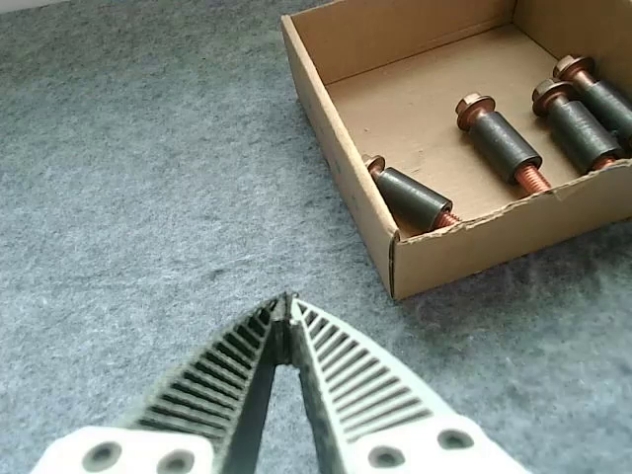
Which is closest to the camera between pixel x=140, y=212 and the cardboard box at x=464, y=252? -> The cardboard box at x=464, y=252.
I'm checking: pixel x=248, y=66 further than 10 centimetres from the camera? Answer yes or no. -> Yes.
